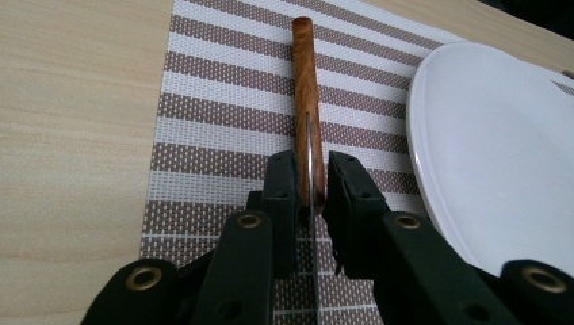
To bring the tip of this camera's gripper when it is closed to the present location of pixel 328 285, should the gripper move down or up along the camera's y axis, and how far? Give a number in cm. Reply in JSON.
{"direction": "down", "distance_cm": 3.9}

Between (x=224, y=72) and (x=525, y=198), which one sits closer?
(x=224, y=72)

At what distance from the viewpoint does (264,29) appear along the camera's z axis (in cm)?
15.5

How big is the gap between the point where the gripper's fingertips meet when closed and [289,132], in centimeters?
3.0

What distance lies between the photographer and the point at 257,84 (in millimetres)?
138

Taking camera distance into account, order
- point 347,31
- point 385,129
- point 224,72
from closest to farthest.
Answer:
point 224,72 < point 385,129 < point 347,31

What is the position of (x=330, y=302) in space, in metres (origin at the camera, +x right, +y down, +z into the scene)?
(0.016, 0.052, 0.109)

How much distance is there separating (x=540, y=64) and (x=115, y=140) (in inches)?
13.99

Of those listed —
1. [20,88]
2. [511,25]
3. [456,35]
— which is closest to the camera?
[20,88]

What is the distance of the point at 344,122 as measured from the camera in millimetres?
149

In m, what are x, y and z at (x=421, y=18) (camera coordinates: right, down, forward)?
(0.104, -0.112, 0.225)

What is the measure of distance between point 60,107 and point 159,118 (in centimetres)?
3.2

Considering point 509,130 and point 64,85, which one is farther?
point 509,130

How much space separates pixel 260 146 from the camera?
125 millimetres

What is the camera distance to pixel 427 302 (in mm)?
50

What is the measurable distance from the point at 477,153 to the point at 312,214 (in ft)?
0.431

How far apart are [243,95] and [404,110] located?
96mm

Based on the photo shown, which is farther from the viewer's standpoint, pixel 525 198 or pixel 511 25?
pixel 511 25

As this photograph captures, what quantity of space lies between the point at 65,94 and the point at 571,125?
12.07 inches

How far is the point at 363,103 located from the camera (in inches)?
6.29

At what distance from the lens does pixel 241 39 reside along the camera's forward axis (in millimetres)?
146

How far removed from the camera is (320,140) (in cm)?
11.0

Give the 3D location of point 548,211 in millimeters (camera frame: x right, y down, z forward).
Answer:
(157, 29, 175)

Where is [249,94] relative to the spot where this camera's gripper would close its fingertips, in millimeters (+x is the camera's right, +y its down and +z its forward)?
(-27, -39, 21)

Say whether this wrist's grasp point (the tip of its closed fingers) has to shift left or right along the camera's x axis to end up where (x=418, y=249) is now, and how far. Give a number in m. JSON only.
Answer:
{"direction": "right", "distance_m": 0.017}

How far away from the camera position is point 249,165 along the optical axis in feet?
0.392

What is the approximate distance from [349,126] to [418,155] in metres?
0.035
